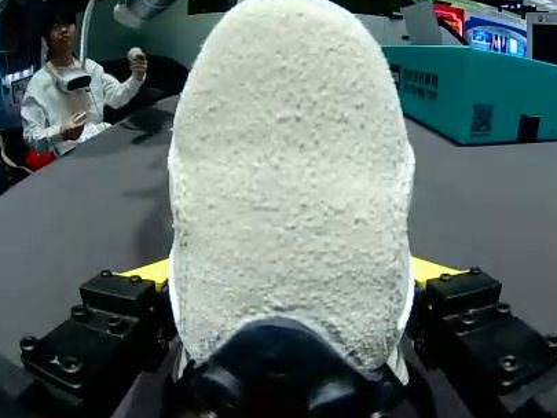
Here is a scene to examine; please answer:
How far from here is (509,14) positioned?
4.059 m

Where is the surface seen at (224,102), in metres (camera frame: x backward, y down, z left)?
(-0.062, -0.024, 0.012)

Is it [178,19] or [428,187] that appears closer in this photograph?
[428,187]

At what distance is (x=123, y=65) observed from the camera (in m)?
2.089

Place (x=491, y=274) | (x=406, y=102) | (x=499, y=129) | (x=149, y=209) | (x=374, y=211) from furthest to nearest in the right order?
1. (x=406, y=102)
2. (x=499, y=129)
3. (x=149, y=209)
4. (x=491, y=274)
5. (x=374, y=211)

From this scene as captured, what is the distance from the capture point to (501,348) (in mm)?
46

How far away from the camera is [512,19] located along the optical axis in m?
4.090

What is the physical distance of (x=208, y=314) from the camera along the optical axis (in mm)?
65

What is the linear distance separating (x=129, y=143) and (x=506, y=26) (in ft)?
24.856

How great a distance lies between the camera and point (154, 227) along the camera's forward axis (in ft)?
0.703

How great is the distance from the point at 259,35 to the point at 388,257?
60 mm

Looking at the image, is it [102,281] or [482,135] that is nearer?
[102,281]

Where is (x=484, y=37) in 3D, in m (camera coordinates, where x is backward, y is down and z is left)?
(-4.386, -3.531, -4.597)

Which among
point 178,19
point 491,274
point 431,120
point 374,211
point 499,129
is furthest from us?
point 178,19

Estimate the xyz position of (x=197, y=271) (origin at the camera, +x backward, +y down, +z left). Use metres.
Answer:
(-0.067, 0.015, 0.019)

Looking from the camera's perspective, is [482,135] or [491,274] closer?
[491,274]

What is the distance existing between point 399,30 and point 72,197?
2740 millimetres

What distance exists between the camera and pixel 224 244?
6.4 centimetres

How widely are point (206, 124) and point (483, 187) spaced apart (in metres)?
0.285

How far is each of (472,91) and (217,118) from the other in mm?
391

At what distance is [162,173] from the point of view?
1.013 ft

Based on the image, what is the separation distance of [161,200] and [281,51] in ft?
0.741

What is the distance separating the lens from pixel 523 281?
0.132 metres
